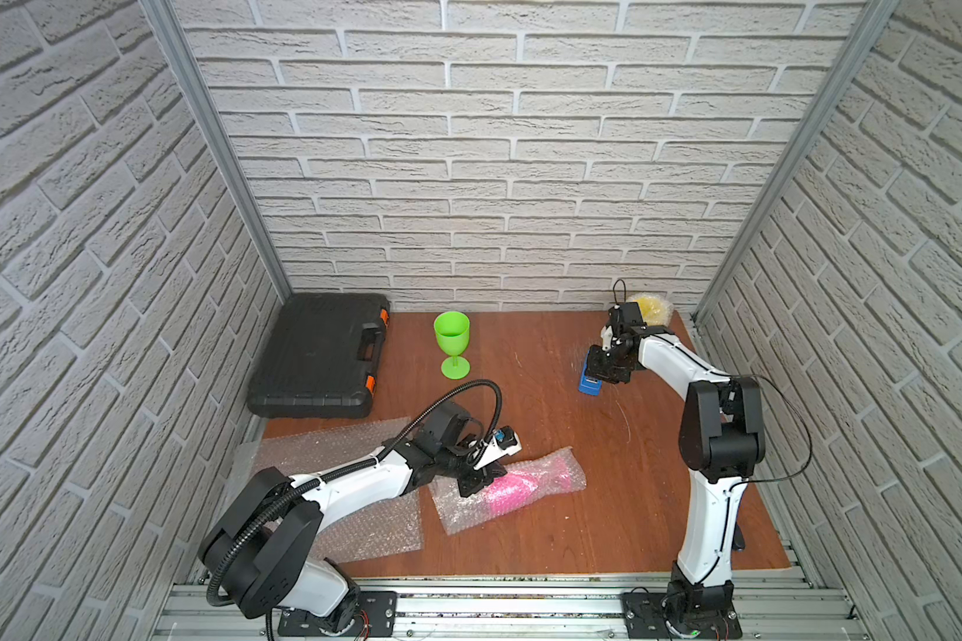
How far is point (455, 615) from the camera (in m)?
0.76
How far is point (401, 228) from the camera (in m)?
1.06
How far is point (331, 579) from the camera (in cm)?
60.4
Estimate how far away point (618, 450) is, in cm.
96.2
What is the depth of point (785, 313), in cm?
92.7
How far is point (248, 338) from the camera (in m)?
1.02
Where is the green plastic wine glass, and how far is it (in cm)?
(451, 327), 100.9 cm
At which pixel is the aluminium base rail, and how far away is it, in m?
(573, 629), 0.747 m
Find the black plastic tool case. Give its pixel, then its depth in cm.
(320, 355), 103.3 cm
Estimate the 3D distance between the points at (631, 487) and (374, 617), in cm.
56.9
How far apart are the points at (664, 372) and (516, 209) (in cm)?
53.9
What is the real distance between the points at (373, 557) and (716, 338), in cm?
105.7
